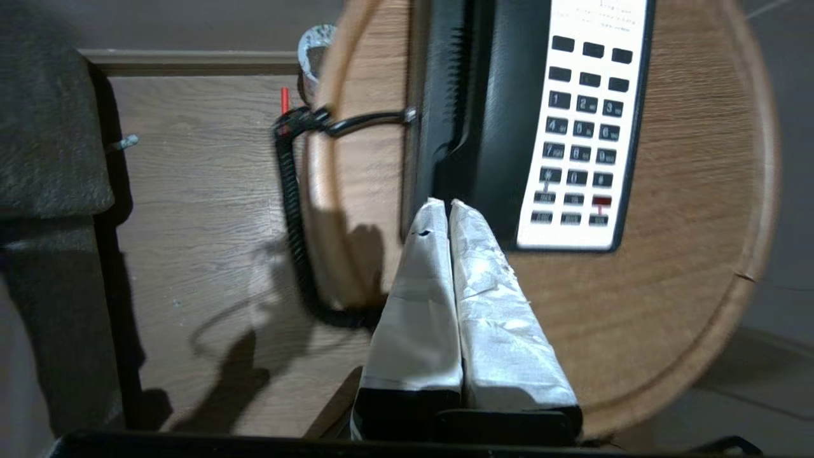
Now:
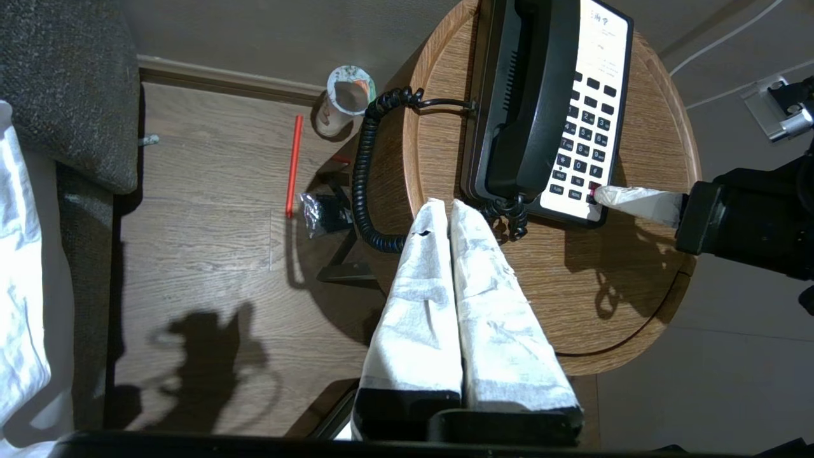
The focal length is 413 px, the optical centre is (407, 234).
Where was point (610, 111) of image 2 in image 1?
[624, 86]
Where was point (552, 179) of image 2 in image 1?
[532, 205]
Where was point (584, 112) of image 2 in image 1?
[580, 97]
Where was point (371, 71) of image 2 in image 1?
hidden
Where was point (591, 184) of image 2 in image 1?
[596, 200]
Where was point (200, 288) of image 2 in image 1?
[208, 289]
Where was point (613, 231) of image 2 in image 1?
[641, 245]
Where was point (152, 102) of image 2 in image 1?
[124, 98]
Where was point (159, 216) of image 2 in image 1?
[153, 221]
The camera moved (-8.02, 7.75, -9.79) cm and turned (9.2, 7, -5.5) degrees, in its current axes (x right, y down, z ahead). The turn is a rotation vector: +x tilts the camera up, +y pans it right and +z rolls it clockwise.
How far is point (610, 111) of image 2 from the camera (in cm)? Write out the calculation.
In image 1: (624, 86)
Lens distortion: small
With the camera's turn undone = (624, 86) rotated by (-9.2, -7, 5.5) degrees = (565, 180)
Shift in y = 180 - 111 = 69 px
Pixels from centre = 180 - 234 = -54 px
Depth = (focal length × move down - pixels from centre × move ahead) / shift = (413 × 7.75 - (-54) × (-9.79)) / 69 = (3200.75 - 528.66) / 69 = 2672.09 / 69 = 38.7 cm
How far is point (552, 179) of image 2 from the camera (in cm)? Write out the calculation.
In image 1: (532, 205)
Lens distortion: small
With the camera's turn undone = (532, 205) rotated by (-9.2, -7, 5.5) degrees = (478, 281)
Shift in y = 281 - 179 = 102 px
Pixels from centre = 281 - 234 = 47 px
Depth = (focal length × move down - pixels from centre × move ahead) / shift = (413 × 7.75 - 47 × (-9.79)) / 102 = (3200.75 - (-460.13)) / 102 = 3660.88 / 102 = 35.9 cm
